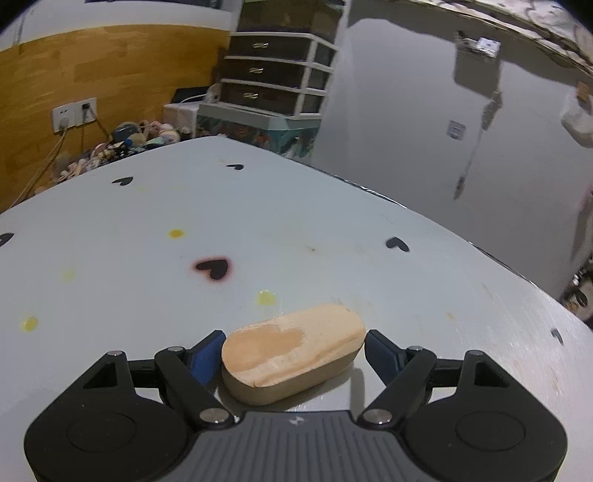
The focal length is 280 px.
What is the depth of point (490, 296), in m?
0.264
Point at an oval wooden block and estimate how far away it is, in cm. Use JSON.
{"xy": [278, 357], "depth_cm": 13.0}
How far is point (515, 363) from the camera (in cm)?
19.4
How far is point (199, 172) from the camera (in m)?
0.361
